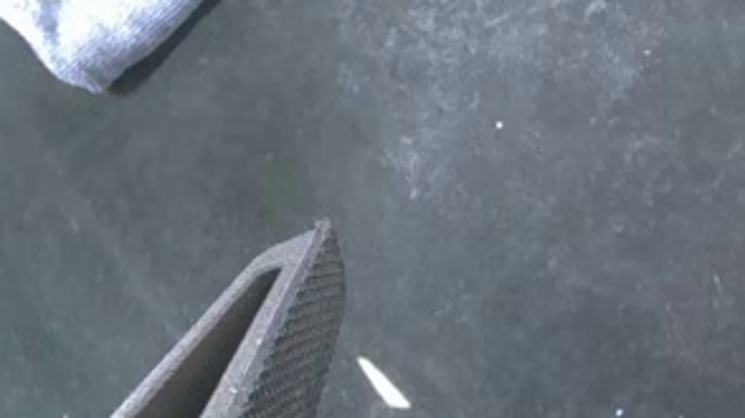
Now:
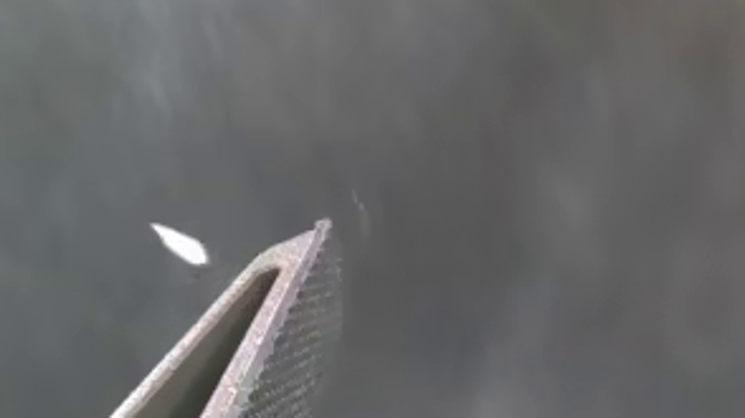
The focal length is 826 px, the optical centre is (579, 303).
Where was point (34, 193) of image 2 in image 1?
[245, 261]
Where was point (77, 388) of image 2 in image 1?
out of view
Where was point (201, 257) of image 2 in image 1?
[402, 415]
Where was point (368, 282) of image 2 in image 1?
out of view
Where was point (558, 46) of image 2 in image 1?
out of view
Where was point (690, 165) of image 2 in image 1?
out of view
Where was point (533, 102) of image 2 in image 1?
out of view
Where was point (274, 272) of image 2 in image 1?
on the gripper
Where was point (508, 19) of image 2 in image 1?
out of view
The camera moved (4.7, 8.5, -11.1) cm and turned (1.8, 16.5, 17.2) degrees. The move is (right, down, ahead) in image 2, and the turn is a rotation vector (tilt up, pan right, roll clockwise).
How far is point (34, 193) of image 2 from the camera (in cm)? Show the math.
Match in image 1: (245, 261)
Lens distortion: small
Corrected for the turn = (245, 261) rotated by (-1.8, -16.5, -17.2) degrees = (-68, 441)
Parallax in y = 441 − 193 = 248 px
Pixels from centre = 441 − 303 = 138 px
Depth = (focal length × move down − pixels from centre × move ahead) ÷ parallax = (826 × 8.5 − 138 × (-11.1)) ÷ 248 = (7021 − (-1531.8)) ÷ 248 = 8552.8 ÷ 248 = 34.5 cm
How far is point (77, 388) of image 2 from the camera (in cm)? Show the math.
Match in image 1: out of view, so can't triangulate
Depth ≈ 32.8 cm
